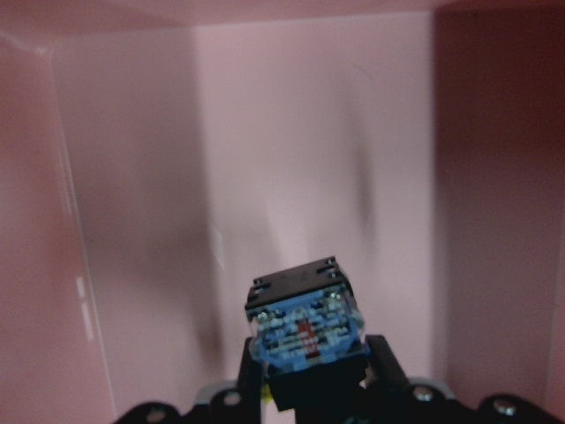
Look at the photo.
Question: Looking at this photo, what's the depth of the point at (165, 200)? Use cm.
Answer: The depth is 17.9cm.

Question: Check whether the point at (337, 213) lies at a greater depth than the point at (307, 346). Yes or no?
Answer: Yes.

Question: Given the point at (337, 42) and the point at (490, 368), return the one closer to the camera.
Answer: The point at (337, 42) is closest.

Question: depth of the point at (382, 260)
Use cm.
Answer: Depth: 18.8cm.

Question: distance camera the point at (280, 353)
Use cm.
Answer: It's 12.8cm away.

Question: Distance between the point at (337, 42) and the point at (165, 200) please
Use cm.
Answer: That's roughly 9.8cm.

